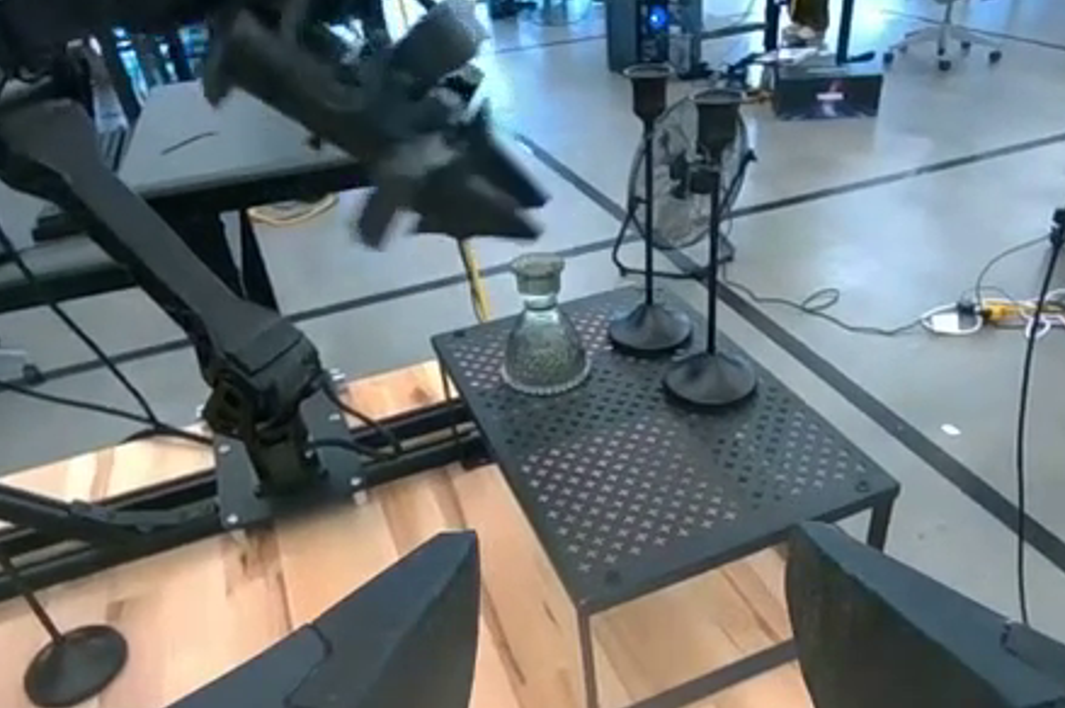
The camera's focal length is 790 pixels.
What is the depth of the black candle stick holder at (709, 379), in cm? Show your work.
Real size ≈ 21.0 cm
Edges: (709, 90), (709, 408)
Apparent size = 408 - 90 = 318 px
Distance from the camera = focal length * real size / apparent size = 790 * 21.0 / 318 = 52.2 cm
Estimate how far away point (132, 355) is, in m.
2.582
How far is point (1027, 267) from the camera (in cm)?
269.5
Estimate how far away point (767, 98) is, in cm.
428.6
